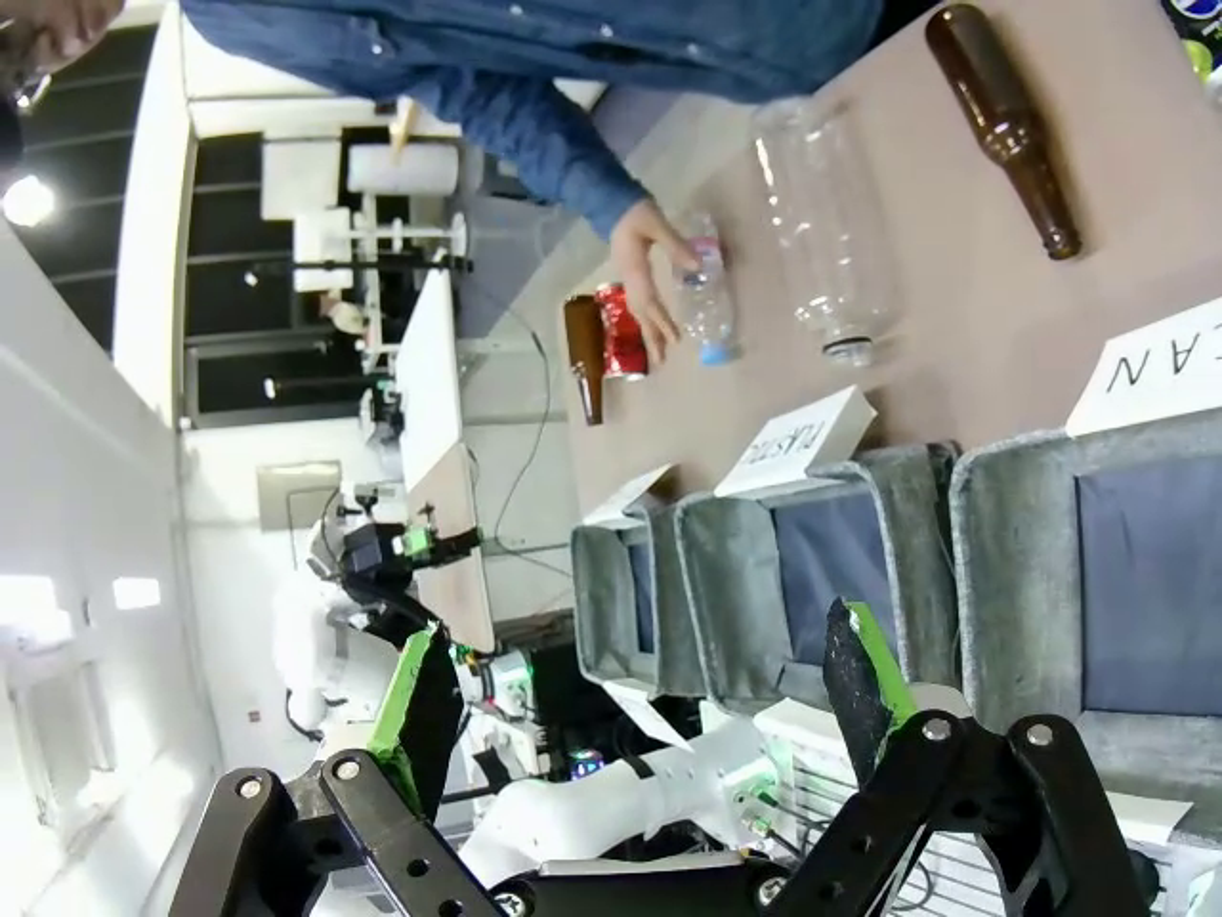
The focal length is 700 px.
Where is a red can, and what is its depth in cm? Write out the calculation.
Position in the image: (625, 362)
Endpoints: (615, 284), (628, 378)
Span in pixels = √((628 - 615)² + (378 - 284)²) = 95 px
Physical span ≈ 13.0 cm
Distance from the camera = focal length · physical span / span in pixels = 700 · 13.0 / 95 = 95.8 cm
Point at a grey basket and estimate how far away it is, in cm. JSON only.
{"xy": [1020, 516], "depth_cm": 39.8}
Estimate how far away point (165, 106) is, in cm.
409.9
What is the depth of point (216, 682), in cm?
483.0
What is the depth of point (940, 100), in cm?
44.2
